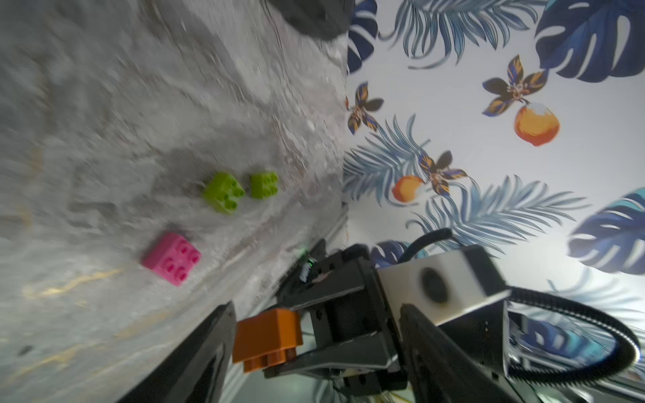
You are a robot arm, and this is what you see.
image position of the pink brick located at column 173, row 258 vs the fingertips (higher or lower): higher
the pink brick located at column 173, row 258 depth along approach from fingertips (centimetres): 8.8
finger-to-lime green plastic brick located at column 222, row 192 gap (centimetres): 17.3
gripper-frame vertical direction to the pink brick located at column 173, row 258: down
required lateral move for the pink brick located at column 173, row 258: left
